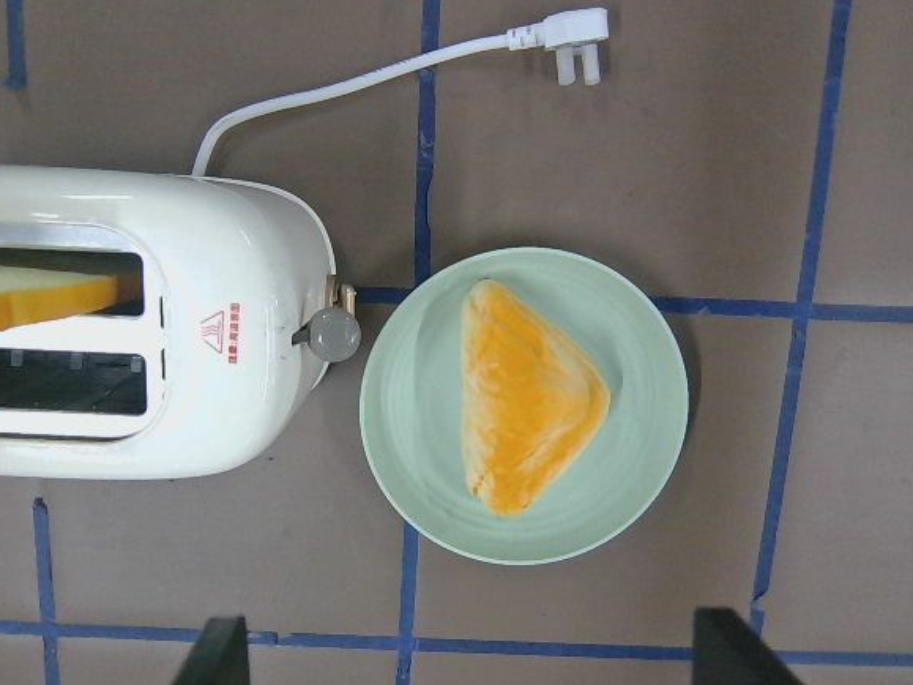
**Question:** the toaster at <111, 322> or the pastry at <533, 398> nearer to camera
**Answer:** toaster

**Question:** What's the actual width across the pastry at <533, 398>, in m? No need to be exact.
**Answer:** 0.09

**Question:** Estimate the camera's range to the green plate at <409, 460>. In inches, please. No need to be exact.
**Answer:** 18

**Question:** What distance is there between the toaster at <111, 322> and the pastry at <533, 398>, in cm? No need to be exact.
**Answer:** 23

